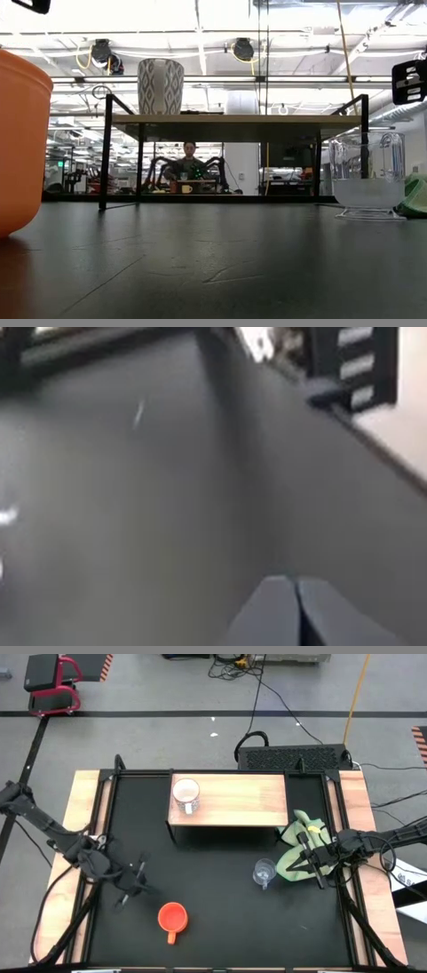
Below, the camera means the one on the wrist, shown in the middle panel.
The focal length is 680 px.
**the depth at the point at column 57, row 434? Reply in plain English.**
Its depth is about 589 mm.

**If you stretched a string from the point at column 62, row 480 straight to the point at column 276, row 455, how long would it be? Reply in plain English.**
roughly 168 mm

**Of the point at column 99, row 342 and the point at column 257, row 525, which is a longer way from the camera? Reply in plain English.**
Farther: the point at column 99, row 342

**Which of these two is further from the camera: the point at column 203, row 464, the point at column 230, row 578? Reply in plain English.**
The point at column 203, row 464 lies farther out.

